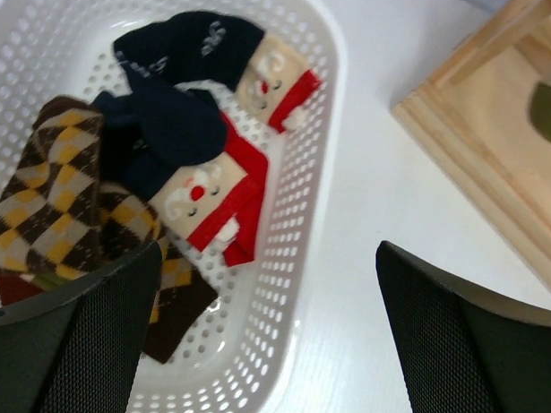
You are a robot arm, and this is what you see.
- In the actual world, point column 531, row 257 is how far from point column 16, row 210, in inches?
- 18.1 inches
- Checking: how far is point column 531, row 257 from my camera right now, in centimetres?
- 37.2 centimetres
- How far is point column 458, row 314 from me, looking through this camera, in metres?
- 0.086 metres
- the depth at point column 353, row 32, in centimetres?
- 39.4 centimetres
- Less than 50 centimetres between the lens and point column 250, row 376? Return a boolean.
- true
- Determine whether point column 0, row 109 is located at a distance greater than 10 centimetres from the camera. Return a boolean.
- true
